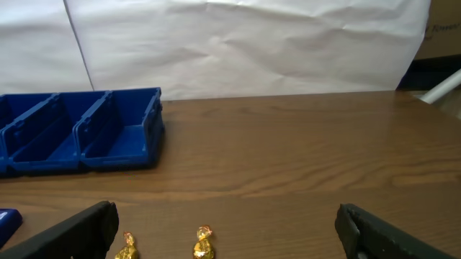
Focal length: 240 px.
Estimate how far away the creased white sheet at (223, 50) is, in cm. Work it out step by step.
Real span: about 80.9 cm
Edge pixels: (82, 50), (416, 50)
Span in pixels = 416 - 82 = 334 px
Distance = focal length * real span / span in pixels = 240 * 80.9 / 334 = 58.1 cm
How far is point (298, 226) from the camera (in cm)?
28.1
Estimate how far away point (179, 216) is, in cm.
29.9
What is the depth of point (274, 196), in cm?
32.5
